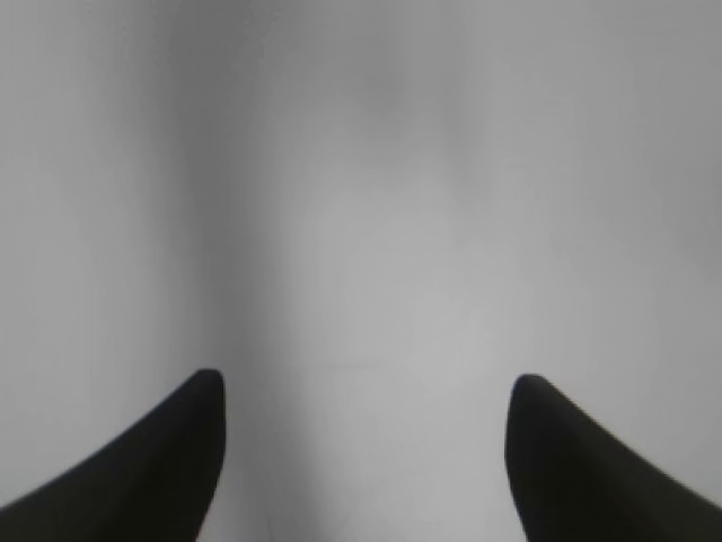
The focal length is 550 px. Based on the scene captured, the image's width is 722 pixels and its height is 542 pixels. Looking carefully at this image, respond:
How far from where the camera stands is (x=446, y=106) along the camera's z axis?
0.945 feet

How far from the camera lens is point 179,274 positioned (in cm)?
31.0

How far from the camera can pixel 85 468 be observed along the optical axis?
79 mm

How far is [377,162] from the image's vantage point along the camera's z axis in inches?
11.59

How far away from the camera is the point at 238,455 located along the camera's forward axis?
0.329 m

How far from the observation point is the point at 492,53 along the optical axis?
0.926 feet

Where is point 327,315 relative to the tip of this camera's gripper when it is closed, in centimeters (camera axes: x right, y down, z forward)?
(-2.1, 0.4, 19.1)

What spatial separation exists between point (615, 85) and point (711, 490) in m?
0.236

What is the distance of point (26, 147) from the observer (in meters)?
0.300

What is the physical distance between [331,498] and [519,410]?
0.822 ft

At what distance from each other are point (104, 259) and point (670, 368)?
0.319m

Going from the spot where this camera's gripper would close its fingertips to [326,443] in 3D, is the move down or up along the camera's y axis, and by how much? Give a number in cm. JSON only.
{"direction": "down", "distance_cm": 7.9}

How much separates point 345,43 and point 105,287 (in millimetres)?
187

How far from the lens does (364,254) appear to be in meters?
0.304

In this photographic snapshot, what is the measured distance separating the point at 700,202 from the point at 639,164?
0.038m

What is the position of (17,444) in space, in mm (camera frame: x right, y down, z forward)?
(-204, 114, 332)

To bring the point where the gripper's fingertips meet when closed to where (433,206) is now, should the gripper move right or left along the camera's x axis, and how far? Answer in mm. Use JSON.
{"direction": "right", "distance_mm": 37}

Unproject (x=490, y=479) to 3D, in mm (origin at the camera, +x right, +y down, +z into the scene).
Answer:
(75, 132, 325)

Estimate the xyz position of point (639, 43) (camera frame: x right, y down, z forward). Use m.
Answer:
(0.138, -0.104, 0.279)

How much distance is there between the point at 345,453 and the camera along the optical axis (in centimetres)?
32.6

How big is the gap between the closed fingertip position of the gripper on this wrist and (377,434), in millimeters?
215

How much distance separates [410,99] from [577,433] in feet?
0.731
